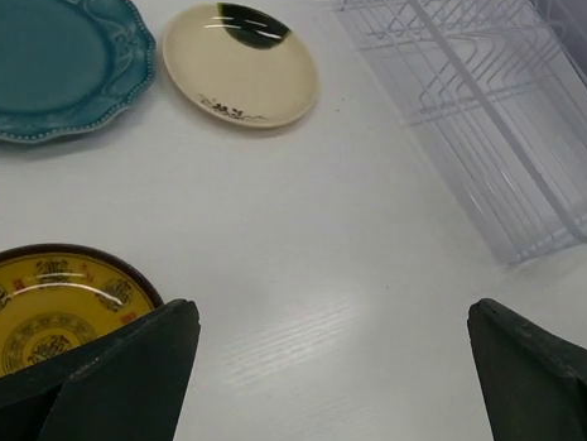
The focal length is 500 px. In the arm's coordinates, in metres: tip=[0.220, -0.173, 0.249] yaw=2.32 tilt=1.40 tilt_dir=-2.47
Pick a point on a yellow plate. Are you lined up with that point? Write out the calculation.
Yellow plate: at (28, 303)
Spot straight below the gripper: (215, 426)
Gap right in the picture ~ -0.131 m
Gap up in the picture ~ 0.067 m
Picture right, in the arm's axes = (cos(yaw), sin(yaw)) = (cos(2.32), sin(2.32)) = (-0.681, 0.732)
Picture up, in the arm's axes = (-sin(yaw), cos(yaw)) = (-0.732, -0.681)
Move = gap right * picture right + gap up * picture up = -0.131 * (-0.681, 0.732) + 0.067 * (-0.732, -0.681) = (0.040, -0.142) m
New position = tip + move = (0.220, -0.173) + (0.040, -0.142) = (0.260, -0.315) m
Distance to move = sqrt(0.040**2 + (-0.142)**2) = 0.148 m
Lined up (within 0.02 m)? 0.148 >= 0.02, so no
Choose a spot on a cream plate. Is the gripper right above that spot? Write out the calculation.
Cream plate: at (236, 61)
Spot straight below the gripper: (215, 426)
Gap right in the picture ~ -0.024 m (measured in the arm's xy plane; from this camera angle, the point appears right of the landing spot)
Gap up in the picture ~ 0.342 m
Picture right, in the arm's axes = (cos(yaw), sin(yaw)) = (cos(2.32), sin(2.32)) = (-0.681, 0.732)
Picture up, in the arm's axes = (-sin(yaw), cos(yaw)) = (-0.732, -0.681)
Move = gap right * picture right + gap up * picture up = -0.024 * (-0.681, 0.732) + 0.342 * (-0.732, -0.681) = (-0.234, -0.250) m
New position = tip + move = (0.220, -0.173) + (-0.234, -0.250) = (-0.014, -0.423) m
Distance to move = sqrt((-0.234)**2 + (-0.250)**2) = 0.342 m
Lined up (within 0.02 m)? 0.342 >= 0.02, so no
